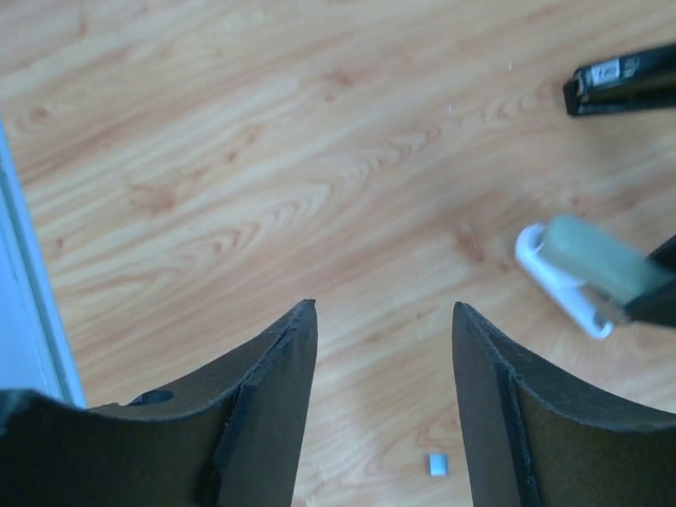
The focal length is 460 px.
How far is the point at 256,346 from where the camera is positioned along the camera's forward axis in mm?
104

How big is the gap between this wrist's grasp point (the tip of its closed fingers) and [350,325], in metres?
0.21

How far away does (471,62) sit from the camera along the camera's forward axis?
1.250 feet

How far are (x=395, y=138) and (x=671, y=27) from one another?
0.26 meters

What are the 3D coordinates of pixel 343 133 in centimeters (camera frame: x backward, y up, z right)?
(-38.6, 10.1, 0.6)

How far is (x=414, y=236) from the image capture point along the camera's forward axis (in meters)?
0.36

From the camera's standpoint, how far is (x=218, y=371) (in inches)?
3.60

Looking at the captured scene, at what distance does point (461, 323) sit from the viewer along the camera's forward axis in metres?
0.13

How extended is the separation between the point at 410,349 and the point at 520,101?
0.22 meters

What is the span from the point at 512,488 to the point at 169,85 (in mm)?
432

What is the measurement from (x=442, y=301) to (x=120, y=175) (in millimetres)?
291

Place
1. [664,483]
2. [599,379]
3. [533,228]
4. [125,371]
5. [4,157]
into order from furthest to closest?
[4,157], [125,371], [599,379], [533,228], [664,483]

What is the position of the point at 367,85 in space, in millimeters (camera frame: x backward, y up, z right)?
(-392, 144, 26)

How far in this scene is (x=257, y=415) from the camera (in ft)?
0.27

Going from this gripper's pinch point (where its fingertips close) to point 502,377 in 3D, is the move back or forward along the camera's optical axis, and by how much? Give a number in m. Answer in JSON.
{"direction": "back", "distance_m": 0.064}

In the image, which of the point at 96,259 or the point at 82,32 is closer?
the point at 96,259

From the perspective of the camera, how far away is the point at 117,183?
0.41 m

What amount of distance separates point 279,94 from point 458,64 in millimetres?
156

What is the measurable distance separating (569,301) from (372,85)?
0.24 metres

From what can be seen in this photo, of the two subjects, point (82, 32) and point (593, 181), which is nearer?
point (593, 181)

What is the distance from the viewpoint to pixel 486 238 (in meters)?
0.35

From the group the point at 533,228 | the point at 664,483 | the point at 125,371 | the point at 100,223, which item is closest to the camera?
the point at 664,483

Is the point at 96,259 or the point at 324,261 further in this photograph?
the point at 96,259

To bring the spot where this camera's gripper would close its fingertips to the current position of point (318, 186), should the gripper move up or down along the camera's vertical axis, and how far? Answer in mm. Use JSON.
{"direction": "up", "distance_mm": 74}

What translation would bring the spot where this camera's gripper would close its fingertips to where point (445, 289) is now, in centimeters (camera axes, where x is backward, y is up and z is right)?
(-19.8, -0.9, 6.8)

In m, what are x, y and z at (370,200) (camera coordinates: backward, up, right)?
(-0.371, 0.043, 0.027)

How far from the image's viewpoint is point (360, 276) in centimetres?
36.0
